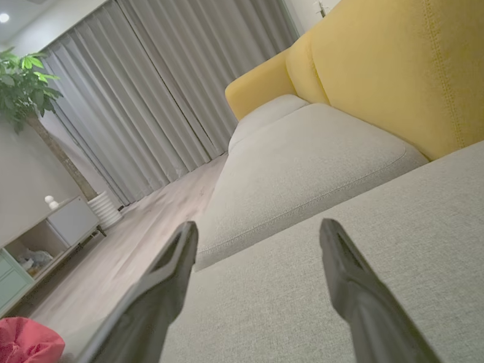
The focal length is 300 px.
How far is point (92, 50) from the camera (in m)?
3.366
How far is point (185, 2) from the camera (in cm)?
319.5
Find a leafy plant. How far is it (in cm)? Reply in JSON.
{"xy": [15, 82], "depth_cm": 272.4}
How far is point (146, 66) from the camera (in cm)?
342.6
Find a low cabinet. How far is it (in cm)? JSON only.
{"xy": [15, 261], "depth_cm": 209.0}
